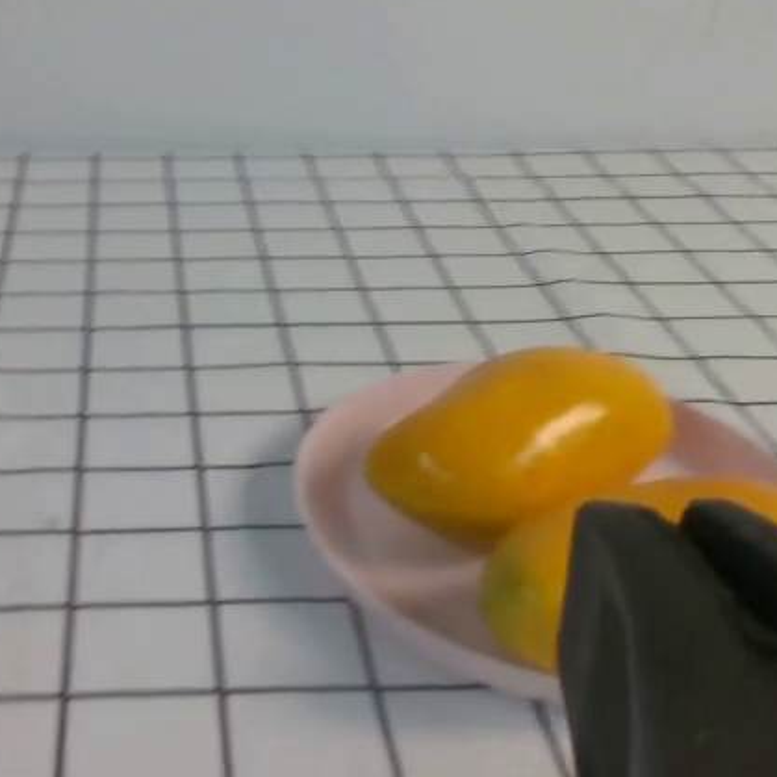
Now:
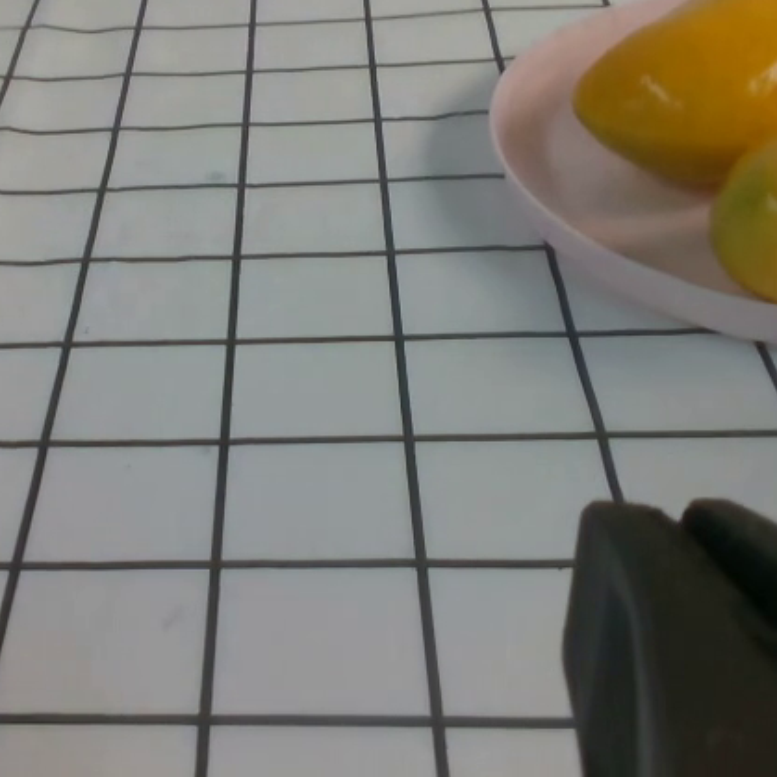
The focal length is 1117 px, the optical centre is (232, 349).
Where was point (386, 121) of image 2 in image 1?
[206, 469]
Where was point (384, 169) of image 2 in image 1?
[205, 518]
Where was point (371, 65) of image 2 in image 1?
[193, 413]
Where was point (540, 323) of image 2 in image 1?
[346, 675]
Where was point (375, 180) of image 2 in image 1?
[197, 529]
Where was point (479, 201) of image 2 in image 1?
[289, 551]
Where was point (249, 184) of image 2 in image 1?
[82, 531]
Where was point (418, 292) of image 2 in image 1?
[237, 641]
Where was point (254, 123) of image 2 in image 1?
[87, 468]
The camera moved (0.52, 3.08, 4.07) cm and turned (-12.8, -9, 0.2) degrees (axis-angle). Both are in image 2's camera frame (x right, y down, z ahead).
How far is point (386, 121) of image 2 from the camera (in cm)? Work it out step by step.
In image 1: (206, 469)
Lens distortion: small
With the camera's turn undone = (206, 469) rotated by (12.8, 9, -0.2) degrees = (383, 218)
Disparity in y = 218 - 121 = 97 px
Pixels from centre = 218 - 349 = -131 px
Depth = (focal length · move down - pixels from centre · move ahead) / disparity = (1117 · 3.08 - (-131) · 4.07) / 97 = (3440.36 - (-533.17)) / 97 = 3973.53 / 97 = 41.0 cm
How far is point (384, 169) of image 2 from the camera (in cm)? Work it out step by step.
In image 1: (205, 518)
Lens distortion: small
With the camera's turn undone = (205, 518) rotated by (12.8, 9, -0.2) degrees = (382, 267)
Disparity in y = 267 - 169 = 98 px
Pixels from centre = 267 - 349 = -82 px
Depth = (focal length · move down - pixels from centre · move ahead) / disparity = (1117 · 3.08 - (-82) · 4.07) / 98 = (3440.36 - (-333.74)) / 98 = 3774.1 / 98 = 38.5 cm
